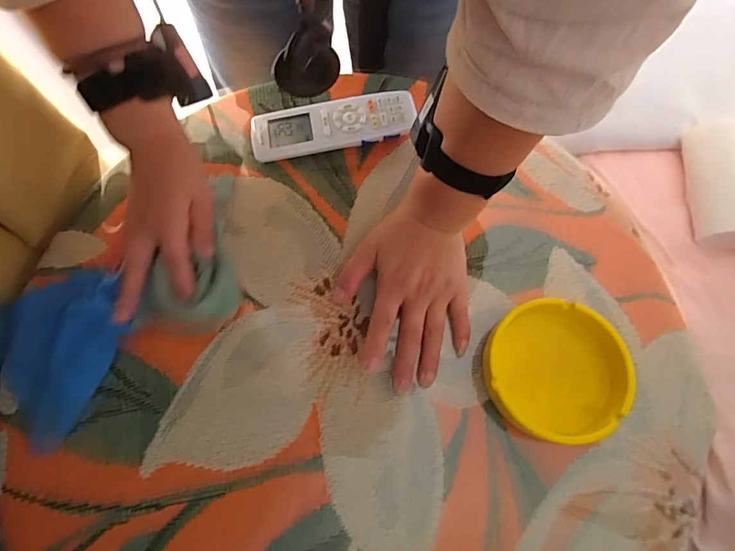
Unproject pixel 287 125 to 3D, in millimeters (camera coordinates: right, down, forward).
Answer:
(-79, -149, 435)

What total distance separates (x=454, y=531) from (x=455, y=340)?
13.8 cm

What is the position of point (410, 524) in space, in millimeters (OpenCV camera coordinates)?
(31, 180, 345)

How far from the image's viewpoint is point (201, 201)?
38.3cm

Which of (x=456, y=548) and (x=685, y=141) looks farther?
(x=685, y=141)

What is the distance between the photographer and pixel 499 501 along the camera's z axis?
0.352 m

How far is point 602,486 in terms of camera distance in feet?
1.161

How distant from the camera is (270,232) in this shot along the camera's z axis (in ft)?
1.364

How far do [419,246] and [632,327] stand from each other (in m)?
0.193

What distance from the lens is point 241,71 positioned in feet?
1.642

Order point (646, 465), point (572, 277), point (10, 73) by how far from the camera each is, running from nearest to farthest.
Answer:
point (10, 73), point (646, 465), point (572, 277)

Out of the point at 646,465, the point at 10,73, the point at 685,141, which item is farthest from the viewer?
the point at 685,141

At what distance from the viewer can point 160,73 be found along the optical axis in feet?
1.196

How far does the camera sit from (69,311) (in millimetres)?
363

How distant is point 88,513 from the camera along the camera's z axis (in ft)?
1.125

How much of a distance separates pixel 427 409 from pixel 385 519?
0.083 meters

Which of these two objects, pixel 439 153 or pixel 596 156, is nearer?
pixel 439 153

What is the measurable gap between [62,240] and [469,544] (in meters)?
0.427

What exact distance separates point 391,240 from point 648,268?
233 mm

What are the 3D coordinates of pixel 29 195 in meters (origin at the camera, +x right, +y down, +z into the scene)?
(-0.294, -0.070, 0.381)

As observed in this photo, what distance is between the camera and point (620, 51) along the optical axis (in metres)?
0.218

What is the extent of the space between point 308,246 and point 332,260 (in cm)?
2.6

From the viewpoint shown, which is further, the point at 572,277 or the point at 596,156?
the point at 596,156
